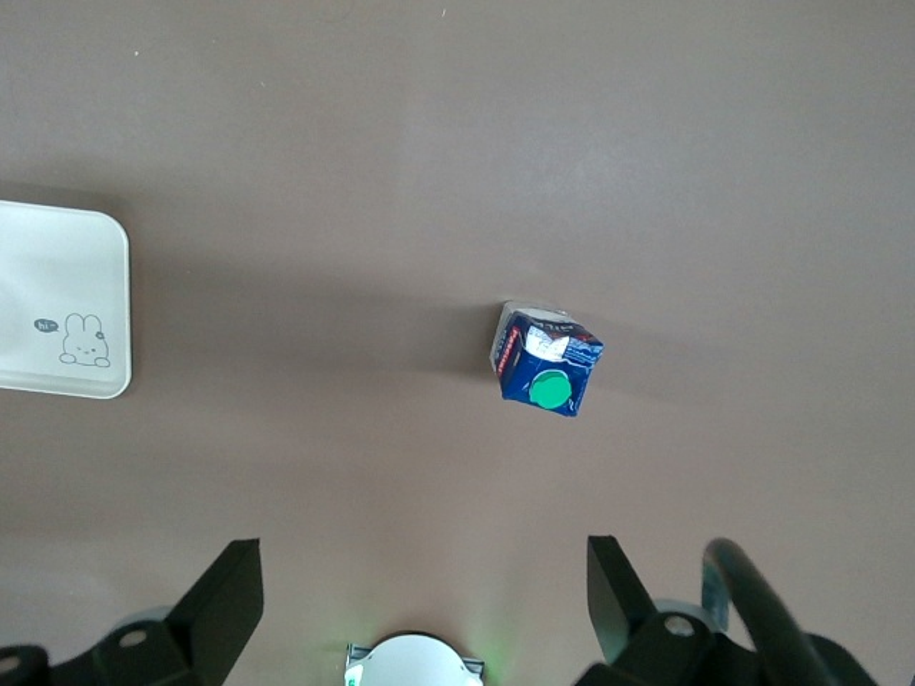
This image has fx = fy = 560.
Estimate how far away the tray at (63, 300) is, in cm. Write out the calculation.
Real size ≈ 21.9 cm
Edges: (66, 209), (66, 395)
Apparent size = 395 - 209 = 186 px
Depth = focal length × real size / apparent size = 560 × 21.9 / 186 = 65.9 cm
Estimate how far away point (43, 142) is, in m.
0.599
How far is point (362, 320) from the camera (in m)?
0.642
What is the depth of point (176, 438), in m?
0.680
